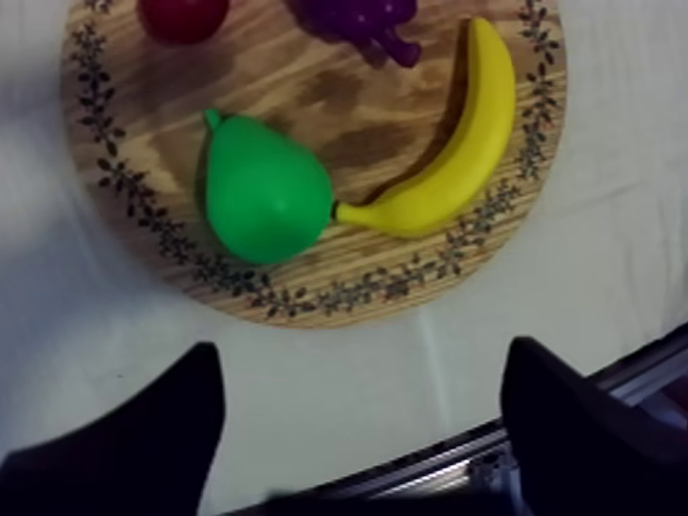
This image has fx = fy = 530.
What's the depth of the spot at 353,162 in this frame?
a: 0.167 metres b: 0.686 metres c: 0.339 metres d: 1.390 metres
c
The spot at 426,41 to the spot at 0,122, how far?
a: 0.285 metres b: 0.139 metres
a
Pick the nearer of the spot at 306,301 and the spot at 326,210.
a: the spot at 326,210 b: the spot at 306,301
a
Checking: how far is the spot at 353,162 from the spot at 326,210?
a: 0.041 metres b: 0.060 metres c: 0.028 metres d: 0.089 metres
b
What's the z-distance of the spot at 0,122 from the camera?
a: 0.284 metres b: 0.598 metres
a
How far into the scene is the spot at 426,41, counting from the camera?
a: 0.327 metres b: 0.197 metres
a
